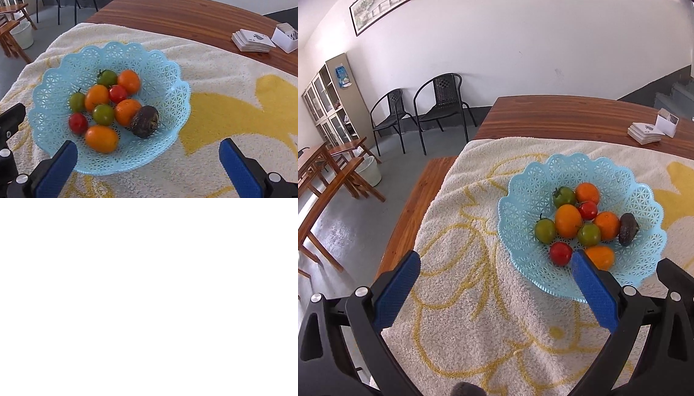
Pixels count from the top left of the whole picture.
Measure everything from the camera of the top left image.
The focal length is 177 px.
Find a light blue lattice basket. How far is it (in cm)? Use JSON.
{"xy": [55, 85], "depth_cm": 24.8}
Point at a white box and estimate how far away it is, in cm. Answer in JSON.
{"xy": [287, 41], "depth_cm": 37.2}
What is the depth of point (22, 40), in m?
1.607
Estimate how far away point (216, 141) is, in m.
0.226
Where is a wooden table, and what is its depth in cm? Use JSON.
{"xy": [178, 17], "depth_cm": 48.3}
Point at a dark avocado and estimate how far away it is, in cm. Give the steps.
Pixel: (145, 121)
Endpoints: (136, 135), (155, 108)
Apparent size = √((155 − 136)² + (135 − 108)²) = 33 px
Physical size ≈ 4.1 cm
Depth = focal length × physical size / apparent size = 177 × 4.1 / 33 = 22.0 cm
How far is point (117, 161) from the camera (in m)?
0.187
